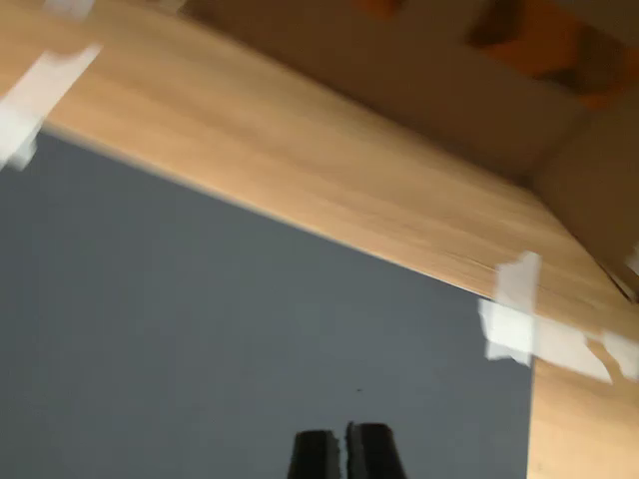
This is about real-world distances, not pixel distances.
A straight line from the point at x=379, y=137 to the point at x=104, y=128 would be 20.7 centimeters long.
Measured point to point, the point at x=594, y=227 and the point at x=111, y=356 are 35.5 centimeters apart.
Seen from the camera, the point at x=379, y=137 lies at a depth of 48.6 centimeters.
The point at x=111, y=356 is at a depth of 34.7 centimeters.
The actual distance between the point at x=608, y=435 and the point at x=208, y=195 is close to 31.0 centimeters.
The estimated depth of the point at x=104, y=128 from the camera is 42.3 centimeters.
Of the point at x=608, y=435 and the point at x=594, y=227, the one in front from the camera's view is the point at x=608, y=435.
